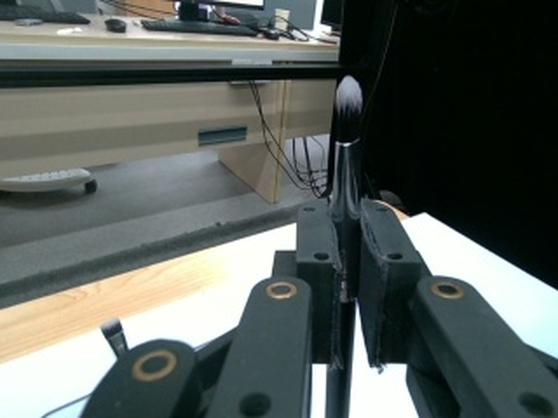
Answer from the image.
[request] Of the makeup brush @ column 347, row 147 and the surface at column 150, row 80, which sits deeper in the scene?
[reply] the surface at column 150, row 80
[request] From where this photo was taken, how far away is the surface at column 206, row 98? Say it as you would aloud.
[reply] one hundred forty-four centimetres
[request] How far does the surface at column 253, row 86 lie from the point of view of this shot? Say it as you would aloud.
[reply] one hundred fifty-one centimetres
